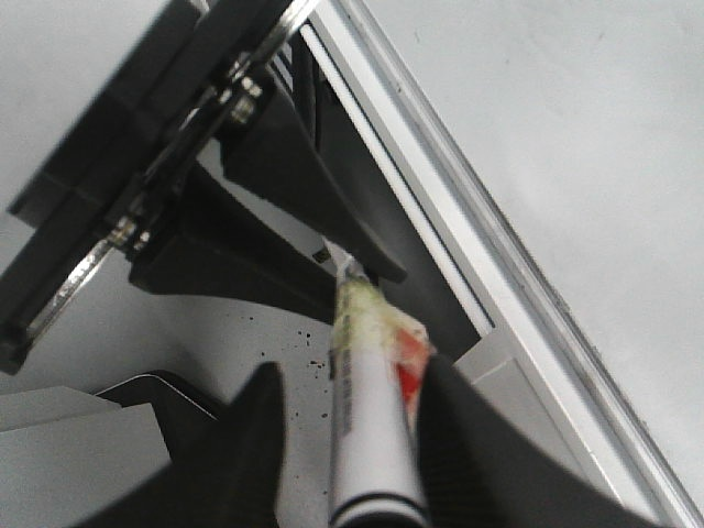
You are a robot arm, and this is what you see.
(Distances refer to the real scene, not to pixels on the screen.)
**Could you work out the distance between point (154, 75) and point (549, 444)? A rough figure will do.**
32cm

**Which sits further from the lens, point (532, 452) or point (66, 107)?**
point (66, 107)

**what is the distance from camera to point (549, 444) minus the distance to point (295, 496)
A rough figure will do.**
27cm

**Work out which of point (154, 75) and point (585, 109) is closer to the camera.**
point (154, 75)

